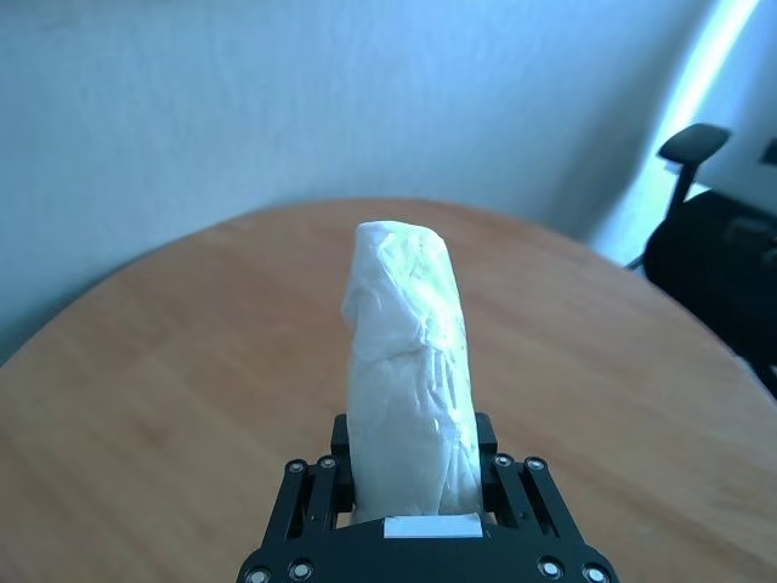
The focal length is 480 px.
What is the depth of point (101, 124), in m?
0.39
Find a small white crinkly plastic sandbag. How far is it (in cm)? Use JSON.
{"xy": [410, 413], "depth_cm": 14.3}
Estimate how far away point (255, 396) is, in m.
0.35
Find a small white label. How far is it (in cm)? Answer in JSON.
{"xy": [463, 525], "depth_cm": 10.8}
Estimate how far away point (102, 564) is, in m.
0.27
